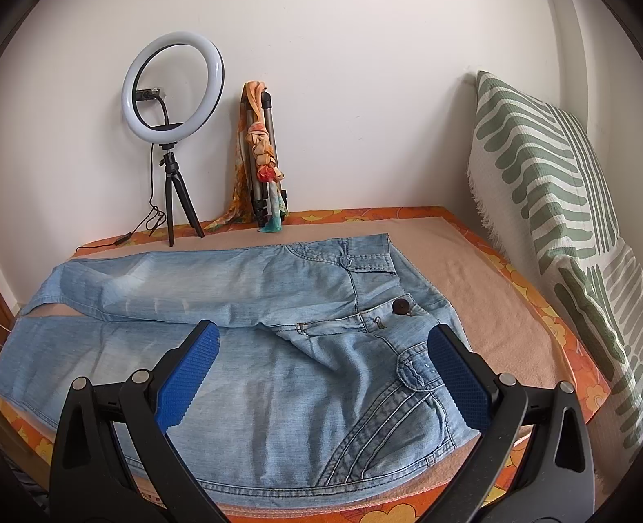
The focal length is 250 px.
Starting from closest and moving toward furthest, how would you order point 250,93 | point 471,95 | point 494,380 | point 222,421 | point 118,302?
point 494,380 < point 222,421 < point 118,302 < point 250,93 < point 471,95

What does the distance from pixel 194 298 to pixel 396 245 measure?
0.376 meters

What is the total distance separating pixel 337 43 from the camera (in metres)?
0.406

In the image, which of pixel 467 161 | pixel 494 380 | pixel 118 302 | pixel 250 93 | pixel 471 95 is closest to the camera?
pixel 494 380

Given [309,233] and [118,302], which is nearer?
[118,302]

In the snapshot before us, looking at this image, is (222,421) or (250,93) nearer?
(222,421)

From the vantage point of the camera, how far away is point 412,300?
30.9 cm

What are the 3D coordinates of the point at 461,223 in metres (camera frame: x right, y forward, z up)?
(0.356, 0.565, 0.094)

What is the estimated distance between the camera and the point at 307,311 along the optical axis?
11.91 inches

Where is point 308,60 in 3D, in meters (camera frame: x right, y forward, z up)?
(-0.028, 0.426, 0.444)

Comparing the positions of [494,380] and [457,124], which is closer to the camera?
[494,380]

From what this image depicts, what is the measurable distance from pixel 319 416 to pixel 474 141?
2.150 feet

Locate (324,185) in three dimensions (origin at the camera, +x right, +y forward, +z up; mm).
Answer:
(8, 601, 188)

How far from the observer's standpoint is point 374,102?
0.495 metres

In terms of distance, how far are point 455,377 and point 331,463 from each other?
0.531 feet

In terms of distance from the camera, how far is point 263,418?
0.203 m

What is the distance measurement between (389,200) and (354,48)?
405 mm

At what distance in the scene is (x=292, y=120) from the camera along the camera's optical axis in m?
0.504

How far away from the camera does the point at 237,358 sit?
0.265m

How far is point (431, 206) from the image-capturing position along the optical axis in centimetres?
66.1

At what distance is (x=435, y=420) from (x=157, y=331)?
1.149 ft

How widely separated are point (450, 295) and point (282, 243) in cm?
32.0

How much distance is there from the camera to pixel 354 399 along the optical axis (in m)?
0.212
